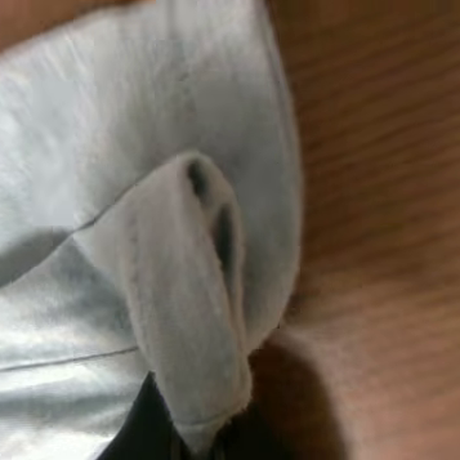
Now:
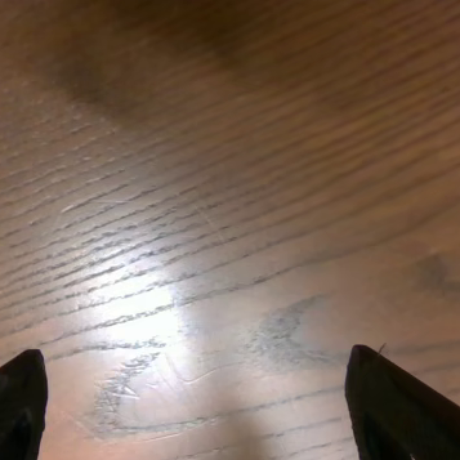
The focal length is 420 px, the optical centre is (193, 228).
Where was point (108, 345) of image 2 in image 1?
out of view
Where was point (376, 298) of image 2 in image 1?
out of view
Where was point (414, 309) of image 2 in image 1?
out of view
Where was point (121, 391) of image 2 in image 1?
out of view
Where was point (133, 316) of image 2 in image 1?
out of view
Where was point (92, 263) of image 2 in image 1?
out of view
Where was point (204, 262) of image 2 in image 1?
out of view
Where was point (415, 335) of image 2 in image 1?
out of view
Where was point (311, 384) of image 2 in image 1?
out of view
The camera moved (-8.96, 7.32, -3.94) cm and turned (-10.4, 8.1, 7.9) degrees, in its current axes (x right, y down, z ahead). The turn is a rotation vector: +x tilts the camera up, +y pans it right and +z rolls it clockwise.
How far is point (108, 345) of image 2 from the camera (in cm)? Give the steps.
Same point in image 1: out of view, so can't triangulate
Depth ≈ 19.2 cm
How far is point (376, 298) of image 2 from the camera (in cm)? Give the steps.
Same point in image 1: out of view, so can't triangulate
Depth ≈ 19.0 cm
